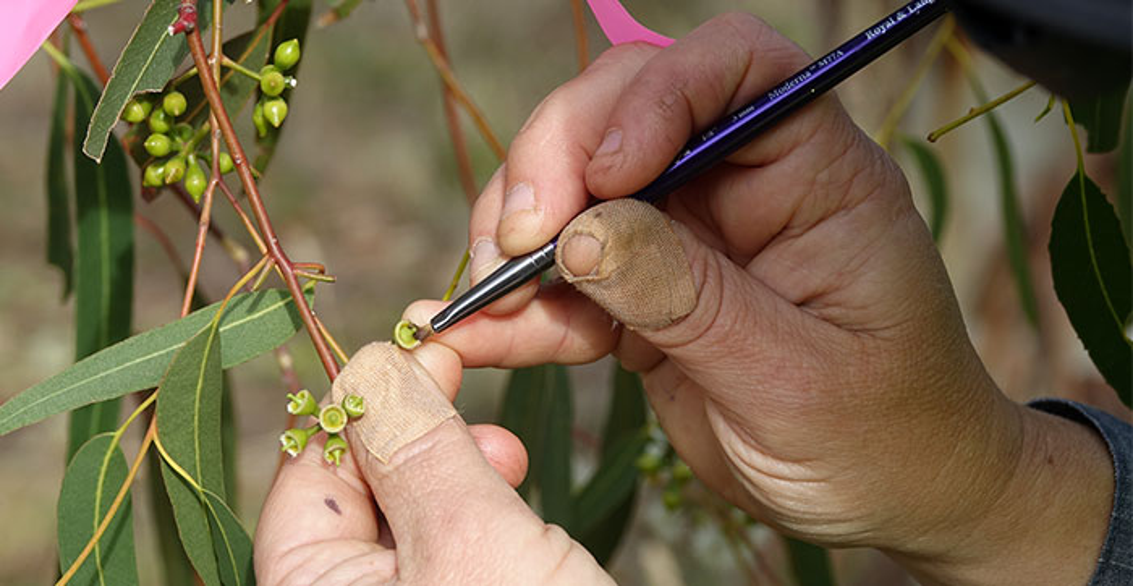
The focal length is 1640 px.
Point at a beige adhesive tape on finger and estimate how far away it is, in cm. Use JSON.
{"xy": [633, 264], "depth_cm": 28.8}
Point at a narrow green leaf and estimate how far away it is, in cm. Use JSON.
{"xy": [99, 258], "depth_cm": 37.7}
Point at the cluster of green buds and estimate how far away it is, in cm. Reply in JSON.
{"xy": [172, 143], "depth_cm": 31.3}
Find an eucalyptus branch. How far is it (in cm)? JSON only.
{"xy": [256, 201], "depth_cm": 28.3}
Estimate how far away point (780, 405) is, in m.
0.315
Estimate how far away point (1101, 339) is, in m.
0.355
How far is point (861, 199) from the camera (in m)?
0.321
